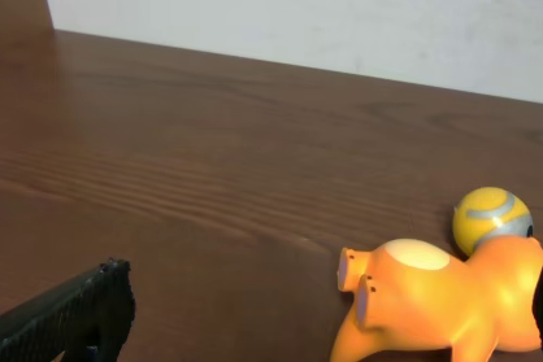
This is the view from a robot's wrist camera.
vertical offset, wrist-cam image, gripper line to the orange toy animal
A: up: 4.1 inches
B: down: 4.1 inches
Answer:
B
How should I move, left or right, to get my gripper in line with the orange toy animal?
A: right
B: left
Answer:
A
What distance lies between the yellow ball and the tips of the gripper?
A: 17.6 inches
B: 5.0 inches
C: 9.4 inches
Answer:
C
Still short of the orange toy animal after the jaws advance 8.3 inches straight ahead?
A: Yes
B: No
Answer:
B
